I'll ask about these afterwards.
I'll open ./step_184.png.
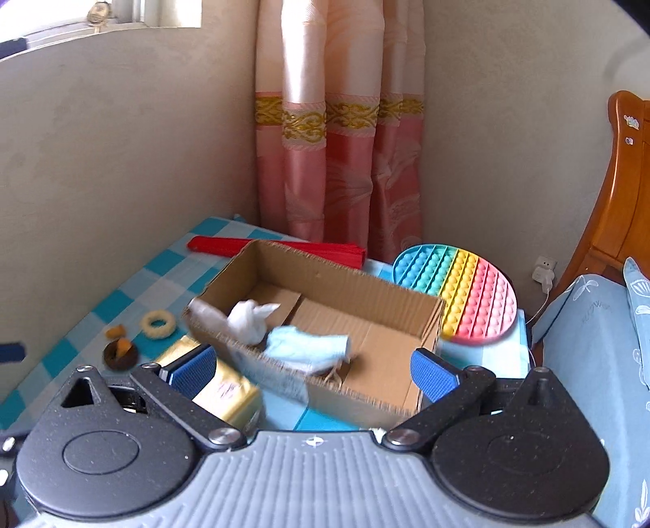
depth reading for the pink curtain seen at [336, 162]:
55.0 centimeters
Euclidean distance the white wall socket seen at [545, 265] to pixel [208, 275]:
114.1 centimeters
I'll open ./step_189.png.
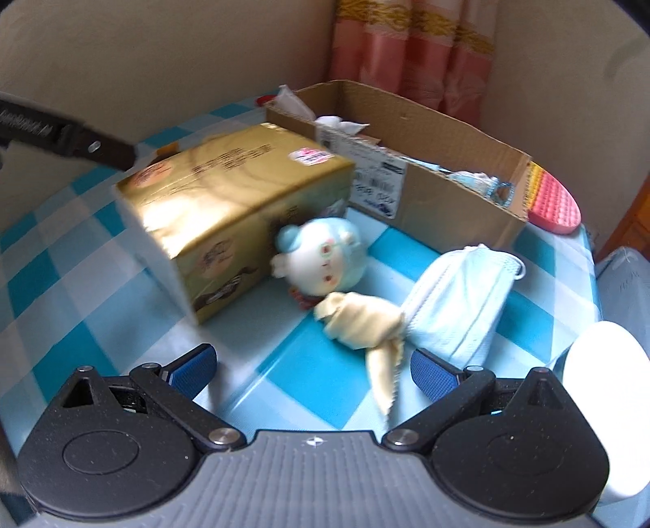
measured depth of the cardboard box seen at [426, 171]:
18.5 centimeters
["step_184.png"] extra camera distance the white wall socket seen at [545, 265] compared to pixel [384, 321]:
56.6 centimeters
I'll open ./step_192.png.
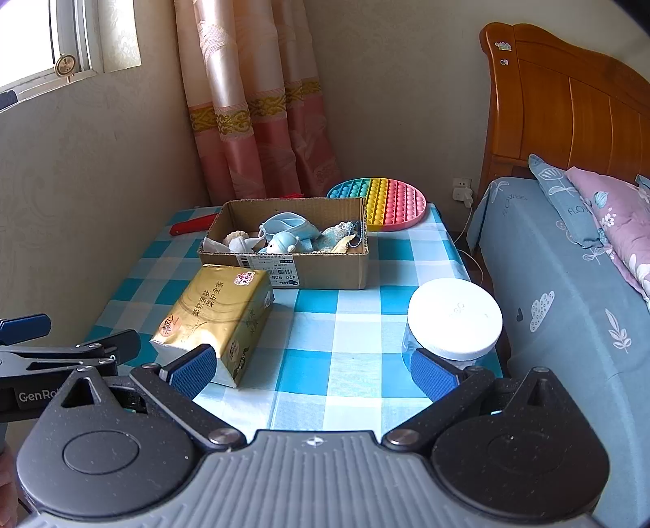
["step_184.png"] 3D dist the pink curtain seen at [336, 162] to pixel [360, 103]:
12.6 centimeters
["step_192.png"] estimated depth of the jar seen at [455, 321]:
26.3 centimeters
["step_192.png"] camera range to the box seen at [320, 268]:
38.3 centimeters
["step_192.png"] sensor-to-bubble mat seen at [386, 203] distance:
55.6 centimeters
